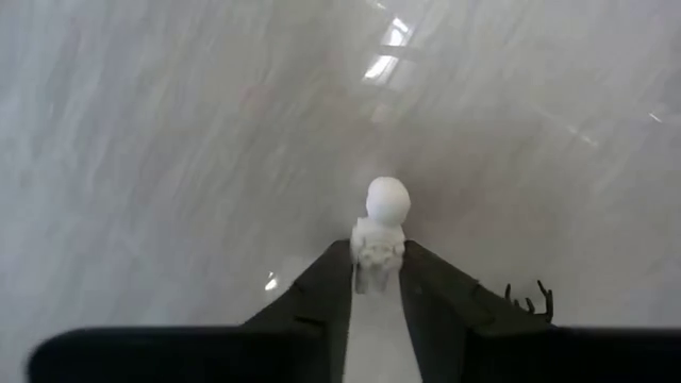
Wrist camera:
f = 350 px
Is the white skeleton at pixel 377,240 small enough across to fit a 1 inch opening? Yes.
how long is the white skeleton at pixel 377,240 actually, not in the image Looks like 1.2 inches.
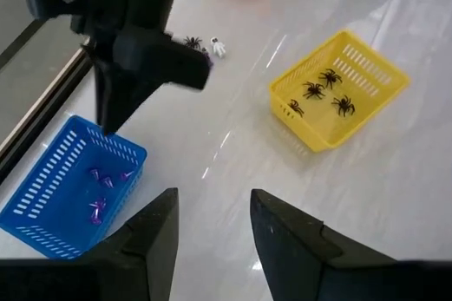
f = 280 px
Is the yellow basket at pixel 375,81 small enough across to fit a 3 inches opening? No.
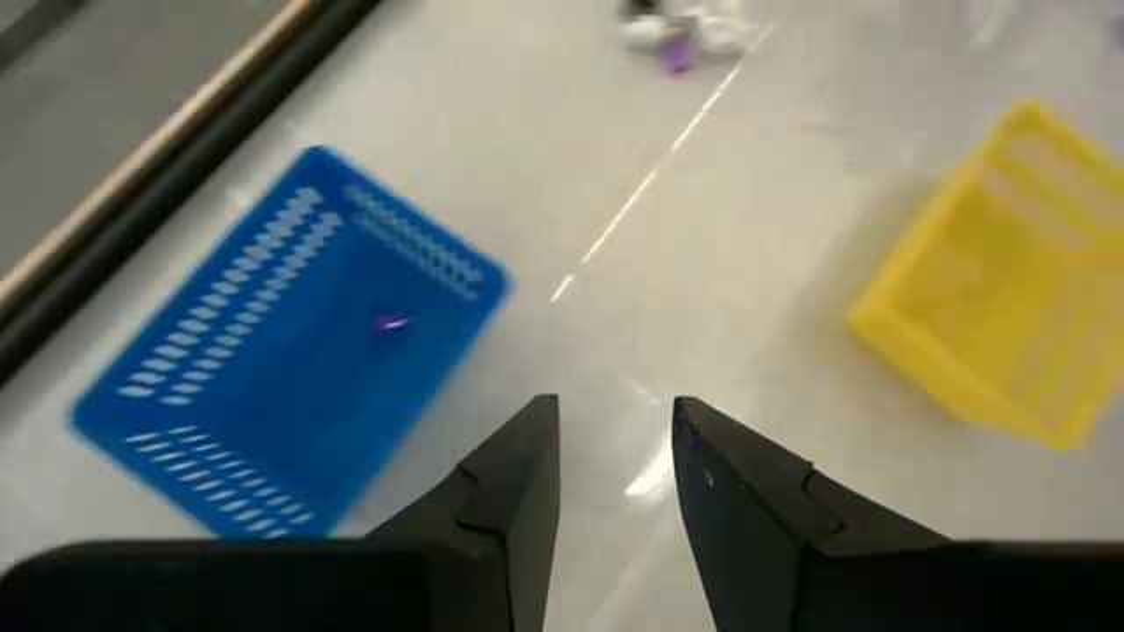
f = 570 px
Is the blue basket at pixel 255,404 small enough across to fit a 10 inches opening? Yes.
